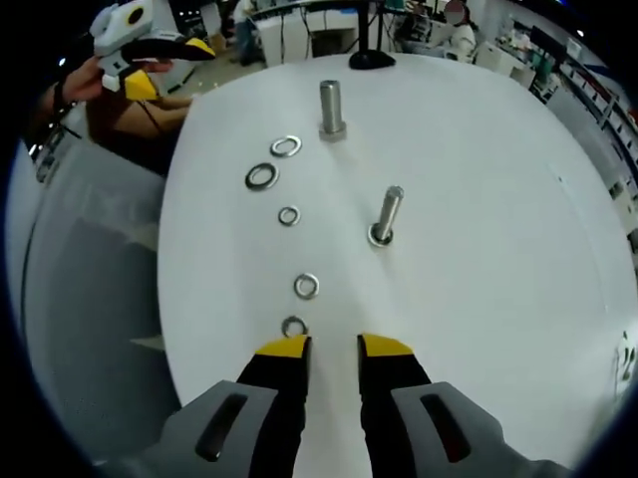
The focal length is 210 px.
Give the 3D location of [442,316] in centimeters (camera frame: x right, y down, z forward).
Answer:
(8.6, 5.5, 13.3)

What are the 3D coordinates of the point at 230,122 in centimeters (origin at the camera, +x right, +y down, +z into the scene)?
(-14.3, -17.8, 25.4)

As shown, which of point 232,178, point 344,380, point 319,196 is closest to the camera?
point 344,380

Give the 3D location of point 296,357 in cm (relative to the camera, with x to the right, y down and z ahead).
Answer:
(-1.3, 4.9, 8.0)

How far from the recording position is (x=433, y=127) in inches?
8.56

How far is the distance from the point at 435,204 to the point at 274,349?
171 mm

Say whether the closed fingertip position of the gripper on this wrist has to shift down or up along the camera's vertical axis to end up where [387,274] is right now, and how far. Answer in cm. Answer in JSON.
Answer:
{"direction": "up", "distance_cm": 3.8}

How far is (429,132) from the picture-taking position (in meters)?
0.213

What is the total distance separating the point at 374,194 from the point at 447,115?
206 mm

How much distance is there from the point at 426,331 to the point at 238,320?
0.459 feet

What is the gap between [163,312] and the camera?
0.488ft

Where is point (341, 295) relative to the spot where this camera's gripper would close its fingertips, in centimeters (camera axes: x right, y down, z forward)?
(0.7, -2.4, 2.2)

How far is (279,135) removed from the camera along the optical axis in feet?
0.737

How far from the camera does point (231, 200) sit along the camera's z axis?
19.1 centimetres

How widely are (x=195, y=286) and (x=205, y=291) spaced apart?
13mm

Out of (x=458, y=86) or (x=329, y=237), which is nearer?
(x=329, y=237)

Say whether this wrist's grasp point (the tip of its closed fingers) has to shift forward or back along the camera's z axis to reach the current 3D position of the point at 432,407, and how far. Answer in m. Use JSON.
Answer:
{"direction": "back", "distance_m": 0.080}

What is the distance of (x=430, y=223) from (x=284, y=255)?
124 millimetres

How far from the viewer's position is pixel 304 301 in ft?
0.484

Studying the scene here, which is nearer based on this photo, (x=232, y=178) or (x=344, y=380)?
(x=344, y=380)

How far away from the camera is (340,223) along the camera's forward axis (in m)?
0.170

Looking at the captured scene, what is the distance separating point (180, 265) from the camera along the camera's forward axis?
0.548 feet

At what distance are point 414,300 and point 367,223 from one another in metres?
0.071

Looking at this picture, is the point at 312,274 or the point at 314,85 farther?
the point at 314,85

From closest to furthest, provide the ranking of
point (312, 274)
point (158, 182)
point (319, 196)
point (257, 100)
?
point (312, 274) → point (319, 196) → point (158, 182) → point (257, 100)

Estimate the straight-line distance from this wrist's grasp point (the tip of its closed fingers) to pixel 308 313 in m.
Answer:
0.027

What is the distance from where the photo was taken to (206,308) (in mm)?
149
